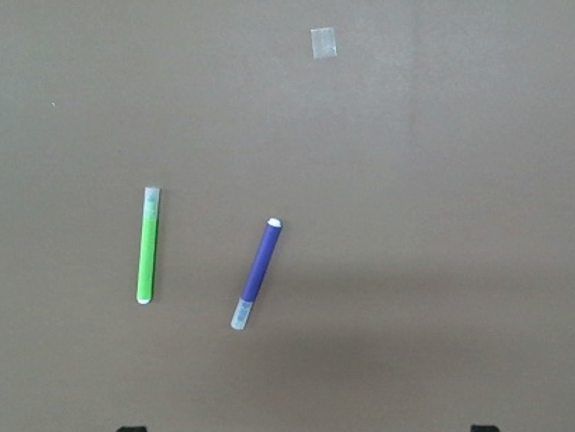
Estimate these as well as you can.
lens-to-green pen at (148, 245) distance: 60.5 cm
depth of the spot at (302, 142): 57.2 cm
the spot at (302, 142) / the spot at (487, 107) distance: 19.2 cm
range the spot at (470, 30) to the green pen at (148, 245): 40.4 cm
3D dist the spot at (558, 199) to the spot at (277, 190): 29.4 cm
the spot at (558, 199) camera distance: 54.1 cm
